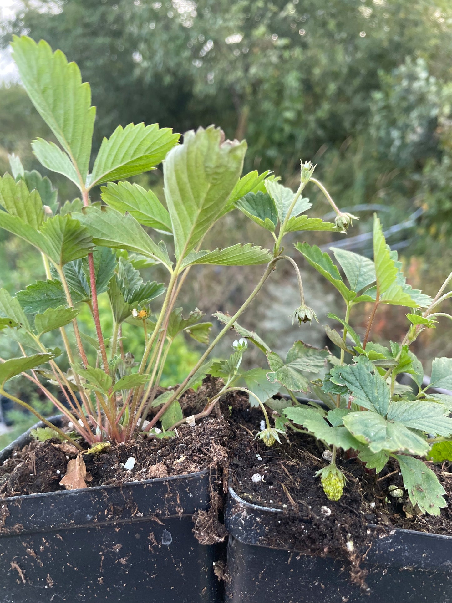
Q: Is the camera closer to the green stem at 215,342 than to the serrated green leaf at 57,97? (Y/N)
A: N.
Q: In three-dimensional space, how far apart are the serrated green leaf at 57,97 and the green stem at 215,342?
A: 4.6in.
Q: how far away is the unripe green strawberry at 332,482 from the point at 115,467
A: 3.4in.
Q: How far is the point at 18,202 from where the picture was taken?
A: 7.7in.
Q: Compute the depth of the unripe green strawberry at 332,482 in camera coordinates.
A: 7.4in.
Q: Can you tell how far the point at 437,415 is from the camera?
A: 7.4in.
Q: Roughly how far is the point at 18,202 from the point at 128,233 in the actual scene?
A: 1.7in.
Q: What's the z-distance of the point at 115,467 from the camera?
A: 8.2in.
